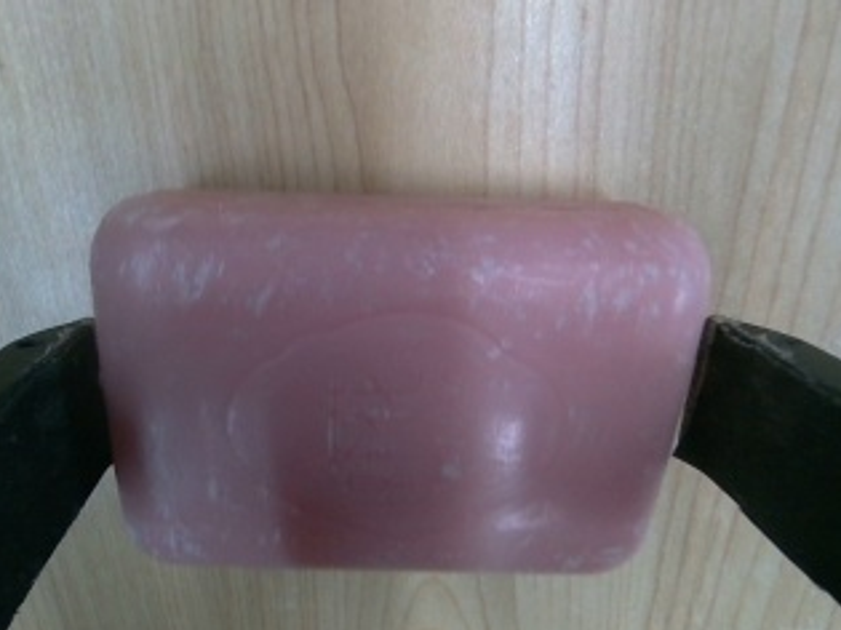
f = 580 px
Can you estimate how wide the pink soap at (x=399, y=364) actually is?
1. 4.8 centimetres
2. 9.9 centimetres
1.
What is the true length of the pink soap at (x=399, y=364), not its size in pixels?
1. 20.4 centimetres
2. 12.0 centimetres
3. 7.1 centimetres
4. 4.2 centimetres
3.
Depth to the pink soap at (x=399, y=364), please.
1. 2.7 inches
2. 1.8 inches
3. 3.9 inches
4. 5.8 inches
1.
